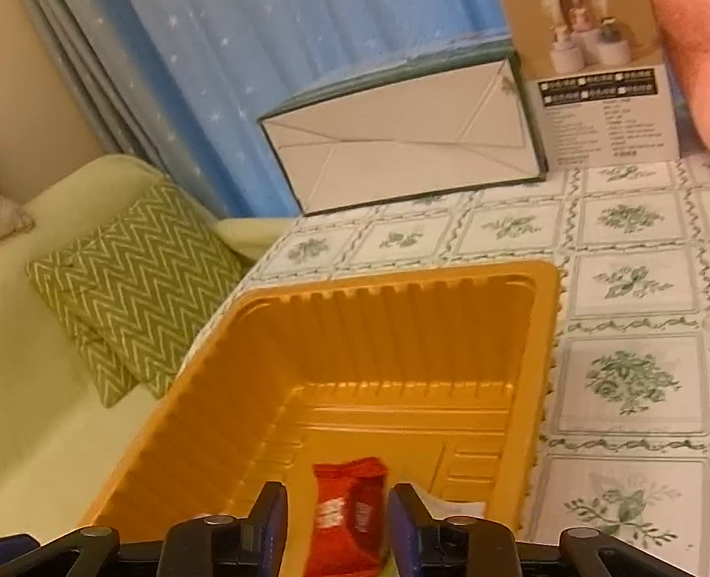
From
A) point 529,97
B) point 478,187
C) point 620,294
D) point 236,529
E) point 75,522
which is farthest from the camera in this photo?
point 75,522

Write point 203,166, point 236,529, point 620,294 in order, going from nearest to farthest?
point 236,529, point 620,294, point 203,166

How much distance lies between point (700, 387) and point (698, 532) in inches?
3.44

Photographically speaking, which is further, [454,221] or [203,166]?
[203,166]

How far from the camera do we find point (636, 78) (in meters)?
0.423

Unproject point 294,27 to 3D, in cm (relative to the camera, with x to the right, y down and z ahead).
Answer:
(-10.7, -49.2, 96.0)

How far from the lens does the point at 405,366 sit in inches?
13.25

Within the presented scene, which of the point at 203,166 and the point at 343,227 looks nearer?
the point at 343,227

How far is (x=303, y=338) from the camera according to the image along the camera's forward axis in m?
0.362

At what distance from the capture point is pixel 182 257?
1.177 metres

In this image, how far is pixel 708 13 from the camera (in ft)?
1.235

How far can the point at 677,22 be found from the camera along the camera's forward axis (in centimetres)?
39.1

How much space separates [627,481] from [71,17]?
1526mm

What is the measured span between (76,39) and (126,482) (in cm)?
137.3

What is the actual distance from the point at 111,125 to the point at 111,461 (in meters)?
0.950

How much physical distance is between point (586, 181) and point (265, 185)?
95.0 cm

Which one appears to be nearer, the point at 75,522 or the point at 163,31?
the point at 75,522

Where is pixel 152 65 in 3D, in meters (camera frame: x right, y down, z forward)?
(-0.492, -0.570, 1.246)

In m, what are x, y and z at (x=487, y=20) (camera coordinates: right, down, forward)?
(0.208, -0.428, 0.792)

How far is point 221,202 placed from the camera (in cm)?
140.8

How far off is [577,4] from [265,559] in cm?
48.1

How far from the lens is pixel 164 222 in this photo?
1.189 metres

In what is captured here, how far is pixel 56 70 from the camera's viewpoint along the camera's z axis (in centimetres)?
137.0
